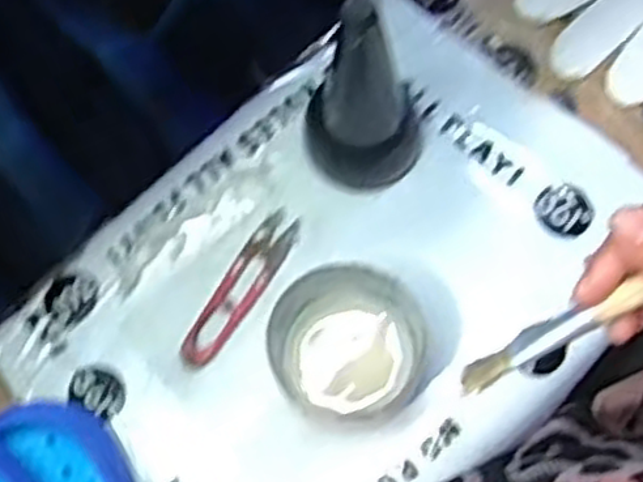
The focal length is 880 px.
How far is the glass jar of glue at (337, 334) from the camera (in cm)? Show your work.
Edges: (266, 343), (428, 343)
Real span ≈ 8.8 cm
Apparent span = 428 - 266 = 162 px
Distance from the camera = focal length · real span / apparent span = 880 · 8.8 / 162 = 47.8 cm
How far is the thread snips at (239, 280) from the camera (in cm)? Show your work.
Edges: (286, 219), (188, 367)
Real span ≈ 10.3 cm
Apparent span = √((286 - 188)² + (367 - 219)²) = 178 px
Distance from the camera = focal length · real span / apparent span = 880 · 10.3 / 178 = 50.9 cm
